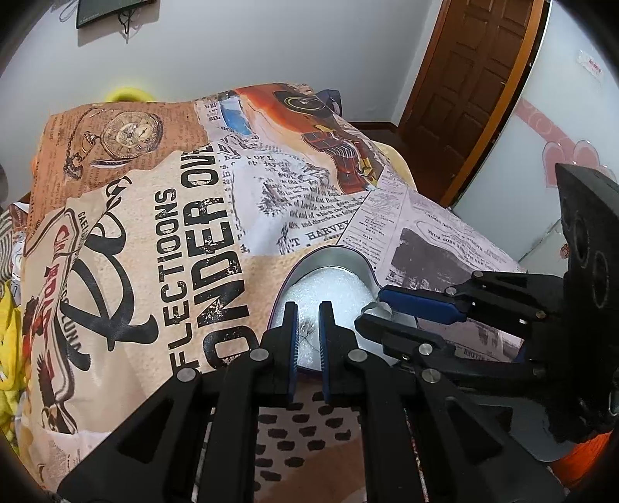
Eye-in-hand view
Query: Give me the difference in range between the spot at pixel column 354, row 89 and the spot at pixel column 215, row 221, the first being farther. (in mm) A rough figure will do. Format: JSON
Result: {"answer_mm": 1244}
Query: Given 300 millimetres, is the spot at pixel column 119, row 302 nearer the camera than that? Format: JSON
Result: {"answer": true}
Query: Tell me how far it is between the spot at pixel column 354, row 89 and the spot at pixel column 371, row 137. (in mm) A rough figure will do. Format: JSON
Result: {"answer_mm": 454}
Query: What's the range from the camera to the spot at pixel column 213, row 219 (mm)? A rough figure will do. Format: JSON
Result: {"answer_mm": 202}
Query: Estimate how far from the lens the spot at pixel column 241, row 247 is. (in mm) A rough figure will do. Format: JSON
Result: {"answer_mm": 186}
